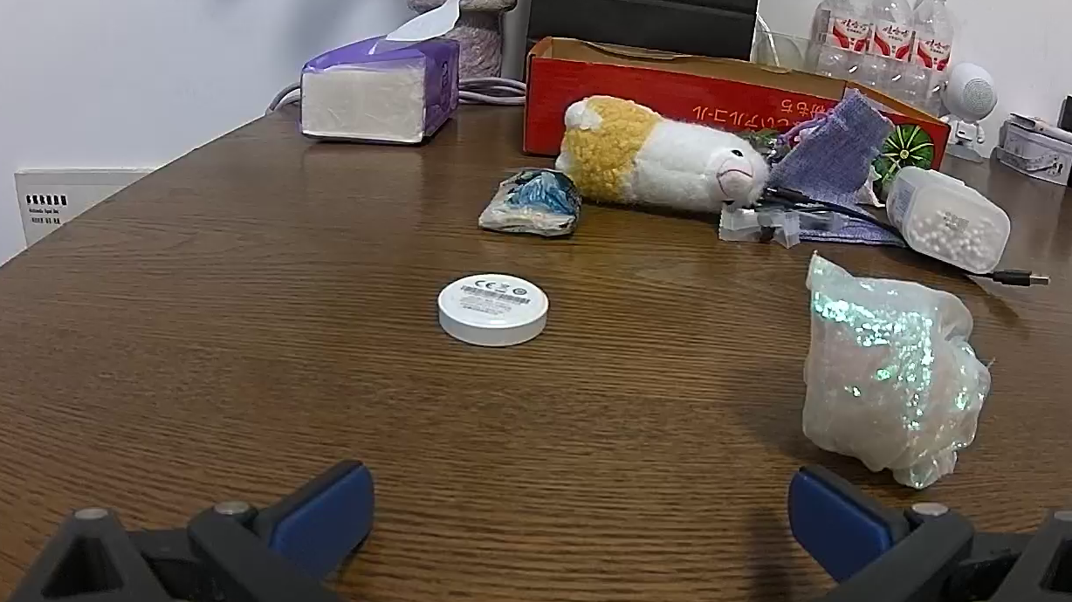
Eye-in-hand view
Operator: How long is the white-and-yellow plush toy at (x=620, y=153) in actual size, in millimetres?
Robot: 118 mm
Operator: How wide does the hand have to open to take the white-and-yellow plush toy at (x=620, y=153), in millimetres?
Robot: 51 mm
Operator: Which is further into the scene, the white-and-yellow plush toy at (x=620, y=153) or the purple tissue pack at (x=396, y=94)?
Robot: the purple tissue pack
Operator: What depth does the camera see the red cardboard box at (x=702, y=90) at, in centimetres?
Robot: 43.8 cm
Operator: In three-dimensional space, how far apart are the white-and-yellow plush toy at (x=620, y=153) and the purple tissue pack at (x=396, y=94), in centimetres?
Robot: 19.7 cm
